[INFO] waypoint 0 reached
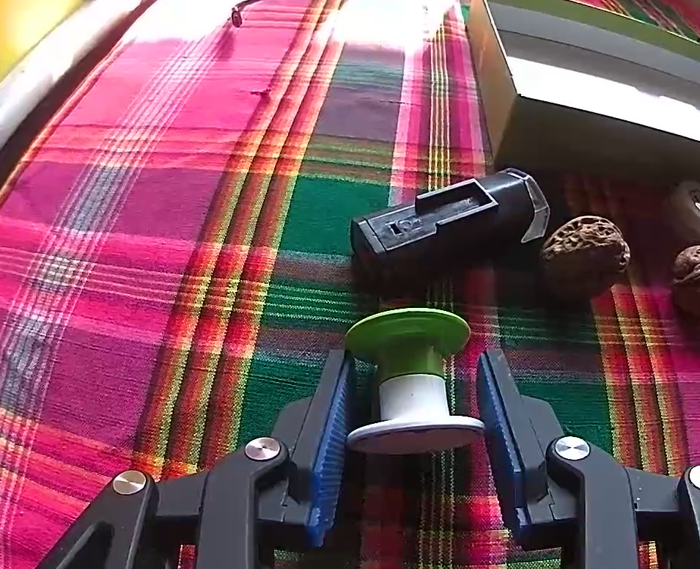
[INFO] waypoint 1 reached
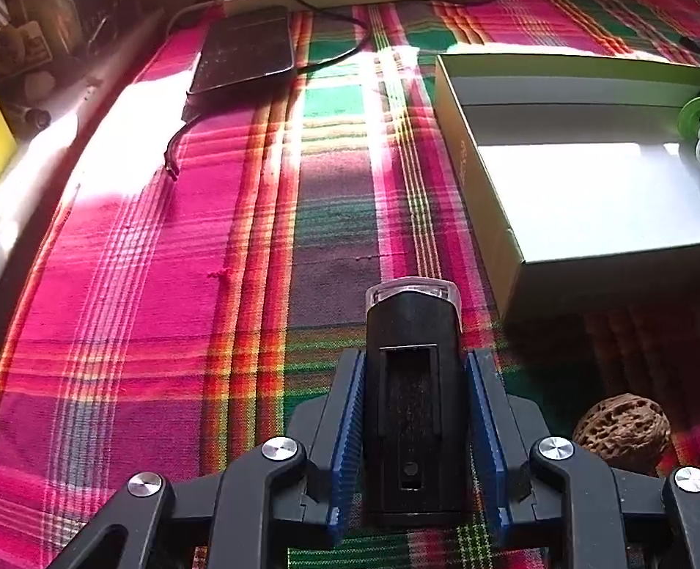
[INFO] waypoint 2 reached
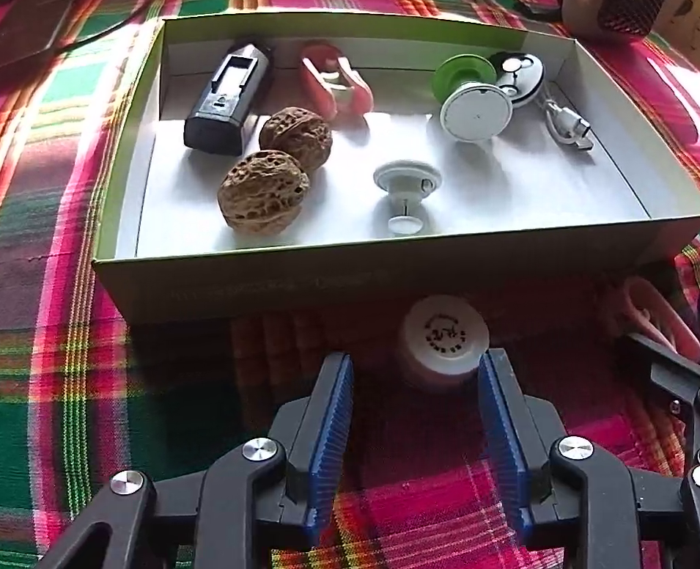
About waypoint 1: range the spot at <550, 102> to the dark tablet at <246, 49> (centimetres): 22
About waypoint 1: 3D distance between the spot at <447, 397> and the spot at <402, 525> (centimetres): 3
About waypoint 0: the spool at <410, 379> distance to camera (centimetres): 11
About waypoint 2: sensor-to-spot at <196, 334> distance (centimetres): 14
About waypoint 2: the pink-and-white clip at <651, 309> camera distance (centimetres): 15
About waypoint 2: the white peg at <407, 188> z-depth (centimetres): 16
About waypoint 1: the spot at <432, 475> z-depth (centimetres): 10
